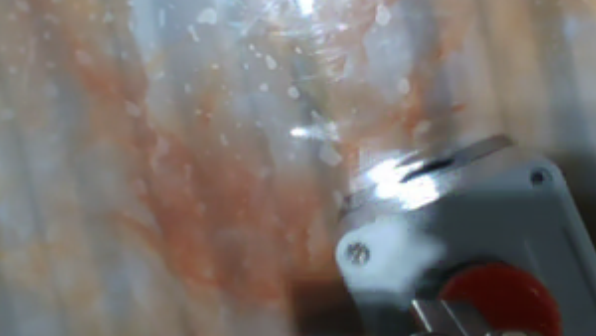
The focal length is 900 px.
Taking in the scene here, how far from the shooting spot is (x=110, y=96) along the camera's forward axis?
0.34 metres

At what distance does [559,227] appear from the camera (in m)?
0.27

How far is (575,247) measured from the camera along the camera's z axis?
0.27 meters

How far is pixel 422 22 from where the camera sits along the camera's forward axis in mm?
329

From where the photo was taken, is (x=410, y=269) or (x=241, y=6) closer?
(x=410, y=269)

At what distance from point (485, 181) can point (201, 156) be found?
0.389ft

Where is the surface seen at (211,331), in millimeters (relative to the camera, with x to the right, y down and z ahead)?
(-33, 63, 352)

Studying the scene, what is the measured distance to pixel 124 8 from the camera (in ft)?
1.09

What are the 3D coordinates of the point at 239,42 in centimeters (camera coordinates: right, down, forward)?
(-2.2, -4.7, 33.4)

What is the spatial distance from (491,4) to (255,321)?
0.15 meters

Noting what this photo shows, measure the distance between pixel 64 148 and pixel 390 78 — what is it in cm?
12.7

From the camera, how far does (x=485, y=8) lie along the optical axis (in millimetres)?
327

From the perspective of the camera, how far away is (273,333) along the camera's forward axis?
351 millimetres

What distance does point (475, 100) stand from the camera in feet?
1.09

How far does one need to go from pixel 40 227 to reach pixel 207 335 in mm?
77

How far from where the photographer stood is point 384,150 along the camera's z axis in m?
0.34

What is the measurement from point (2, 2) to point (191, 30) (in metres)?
0.07

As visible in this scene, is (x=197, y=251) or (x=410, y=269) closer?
(x=410, y=269)

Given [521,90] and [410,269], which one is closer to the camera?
[410,269]

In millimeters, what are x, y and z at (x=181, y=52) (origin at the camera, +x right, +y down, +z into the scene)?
(-44, -43, 335)

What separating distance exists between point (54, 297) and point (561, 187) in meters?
0.20
